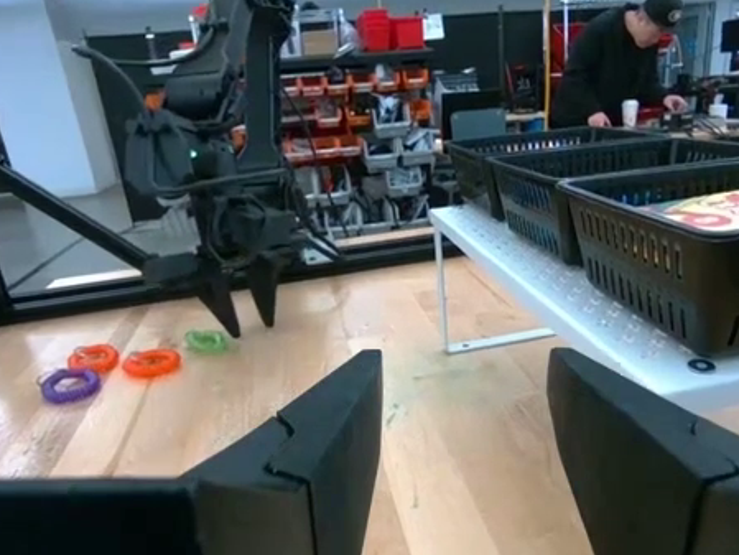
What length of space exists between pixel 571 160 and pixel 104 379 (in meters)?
0.478

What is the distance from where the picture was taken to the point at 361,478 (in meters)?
0.083

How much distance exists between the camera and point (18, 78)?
14.768ft

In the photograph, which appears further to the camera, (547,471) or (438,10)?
(438,10)

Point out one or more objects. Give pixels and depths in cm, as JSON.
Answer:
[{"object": "table", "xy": [443, 412], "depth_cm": 42.2}]

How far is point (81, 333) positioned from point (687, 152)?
26.11 inches

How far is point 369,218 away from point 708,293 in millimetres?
2288

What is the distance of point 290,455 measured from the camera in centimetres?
6.4

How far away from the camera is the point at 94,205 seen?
4.314 metres

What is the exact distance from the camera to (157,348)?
595mm

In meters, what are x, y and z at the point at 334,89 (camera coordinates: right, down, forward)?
(-0.140, -0.786, 2.253)

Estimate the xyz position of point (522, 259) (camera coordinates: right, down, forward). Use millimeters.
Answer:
(95, -11, 322)

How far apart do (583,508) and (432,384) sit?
38.0 centimetres

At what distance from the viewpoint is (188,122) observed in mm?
534

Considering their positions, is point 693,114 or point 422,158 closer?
point 422,158

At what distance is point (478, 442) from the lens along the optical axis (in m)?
0.382

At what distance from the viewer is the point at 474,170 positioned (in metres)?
0.410

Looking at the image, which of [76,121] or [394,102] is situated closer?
[394,102]
